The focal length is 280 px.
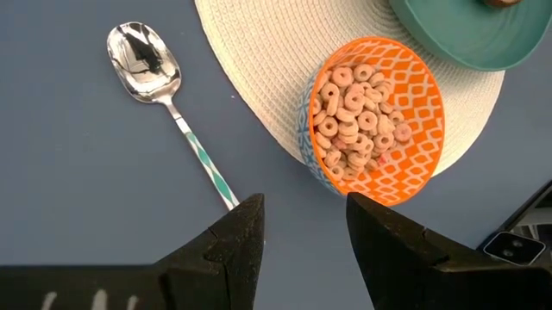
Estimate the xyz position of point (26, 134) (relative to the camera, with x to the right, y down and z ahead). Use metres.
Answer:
(-0.157, -0.014, 0.172)

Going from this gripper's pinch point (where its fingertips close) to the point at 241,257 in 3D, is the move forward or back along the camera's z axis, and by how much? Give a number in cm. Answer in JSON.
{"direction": "back", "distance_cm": 4.2}

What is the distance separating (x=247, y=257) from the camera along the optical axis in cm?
7.5

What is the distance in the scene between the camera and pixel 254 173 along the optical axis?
0.743ft

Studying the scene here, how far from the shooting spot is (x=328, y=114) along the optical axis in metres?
0.199

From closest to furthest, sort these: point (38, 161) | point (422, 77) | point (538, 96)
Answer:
point (38, 161)
point (422, 77)
point (538, 96)

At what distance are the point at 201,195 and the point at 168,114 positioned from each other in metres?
0.064

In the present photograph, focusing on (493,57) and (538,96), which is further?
(538,96)

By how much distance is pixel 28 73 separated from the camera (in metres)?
0.172

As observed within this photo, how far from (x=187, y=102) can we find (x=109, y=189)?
0.080m

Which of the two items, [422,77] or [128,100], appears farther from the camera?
[422,77]

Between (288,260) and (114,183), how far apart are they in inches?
5.85

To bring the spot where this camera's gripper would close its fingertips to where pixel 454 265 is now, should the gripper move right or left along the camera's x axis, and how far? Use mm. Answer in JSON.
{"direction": "right", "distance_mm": 24}

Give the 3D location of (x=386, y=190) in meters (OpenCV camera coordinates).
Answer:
(0.082, 0.025, 0.211)

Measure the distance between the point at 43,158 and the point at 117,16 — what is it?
4.16 inches

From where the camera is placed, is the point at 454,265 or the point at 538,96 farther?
the point at 538,96

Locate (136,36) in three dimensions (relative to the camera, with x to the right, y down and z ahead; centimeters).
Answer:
(-9.2, -7.9, 18.0)

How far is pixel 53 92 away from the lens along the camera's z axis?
17.6cm

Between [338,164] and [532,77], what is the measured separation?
33.3 cm

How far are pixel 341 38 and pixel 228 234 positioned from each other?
0.231m

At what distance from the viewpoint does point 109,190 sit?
0.189 m

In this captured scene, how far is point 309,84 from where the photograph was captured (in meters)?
0.180

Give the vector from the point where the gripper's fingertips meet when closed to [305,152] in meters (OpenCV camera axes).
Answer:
(0.008, -0.022, 0.079)

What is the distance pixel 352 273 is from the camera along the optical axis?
26.4cm

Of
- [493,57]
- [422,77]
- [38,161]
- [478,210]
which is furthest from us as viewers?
[478,210]

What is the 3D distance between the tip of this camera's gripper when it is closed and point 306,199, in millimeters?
137

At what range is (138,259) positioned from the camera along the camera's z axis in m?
0.197
